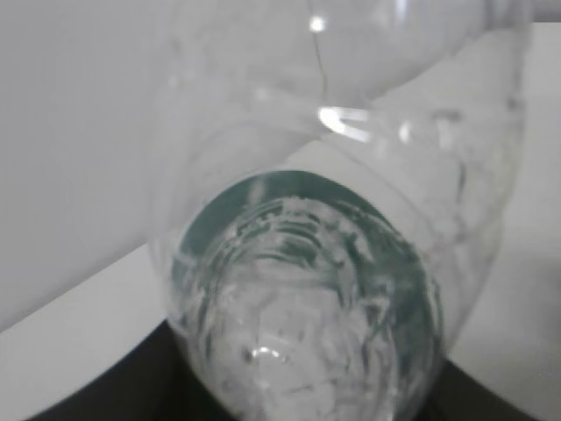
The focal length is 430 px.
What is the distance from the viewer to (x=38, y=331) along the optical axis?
296mm

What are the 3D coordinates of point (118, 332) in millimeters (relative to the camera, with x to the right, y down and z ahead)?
(-107, 87, 281)

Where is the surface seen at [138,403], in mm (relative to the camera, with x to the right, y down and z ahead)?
(-23, 32, 68)

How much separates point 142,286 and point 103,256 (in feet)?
0.283

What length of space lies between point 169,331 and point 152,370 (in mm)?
16

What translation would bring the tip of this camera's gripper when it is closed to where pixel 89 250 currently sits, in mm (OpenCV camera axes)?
(-170, 13, 257)

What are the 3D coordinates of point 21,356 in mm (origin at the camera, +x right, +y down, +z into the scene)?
(-168, 102, 278)

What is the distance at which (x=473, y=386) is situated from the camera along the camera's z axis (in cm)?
7.7

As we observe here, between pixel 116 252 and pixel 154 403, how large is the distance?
0.350 meters

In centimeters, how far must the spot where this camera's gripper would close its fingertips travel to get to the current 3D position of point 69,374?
20.3

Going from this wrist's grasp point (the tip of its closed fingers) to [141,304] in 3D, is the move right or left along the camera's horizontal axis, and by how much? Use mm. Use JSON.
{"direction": "left", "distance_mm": 101}

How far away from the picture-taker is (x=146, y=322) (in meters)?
0.286

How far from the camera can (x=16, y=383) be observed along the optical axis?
0.258 m

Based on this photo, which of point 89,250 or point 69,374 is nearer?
point 69,374

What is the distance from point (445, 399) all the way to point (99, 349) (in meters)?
0.253

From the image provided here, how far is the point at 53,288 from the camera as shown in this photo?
35.3 centimetres

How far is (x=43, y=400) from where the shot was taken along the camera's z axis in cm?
24.5

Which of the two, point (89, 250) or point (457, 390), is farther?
point (89, 250)

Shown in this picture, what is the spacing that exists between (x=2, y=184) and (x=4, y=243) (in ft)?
0.153

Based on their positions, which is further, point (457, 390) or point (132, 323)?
point (132, 323)

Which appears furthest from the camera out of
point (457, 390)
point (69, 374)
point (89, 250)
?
point (89, 250)

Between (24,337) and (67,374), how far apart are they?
5.9 centimetres

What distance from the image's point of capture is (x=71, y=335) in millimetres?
287

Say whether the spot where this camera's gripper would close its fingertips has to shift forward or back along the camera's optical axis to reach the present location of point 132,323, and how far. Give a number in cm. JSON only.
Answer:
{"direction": "forward", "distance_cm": 16.7}

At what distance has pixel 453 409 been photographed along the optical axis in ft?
0.225

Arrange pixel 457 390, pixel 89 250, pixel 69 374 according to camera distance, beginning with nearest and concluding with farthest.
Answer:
pixel 457 390, pixel 69 374, pixel 89 250

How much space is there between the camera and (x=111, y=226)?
1.280 ft
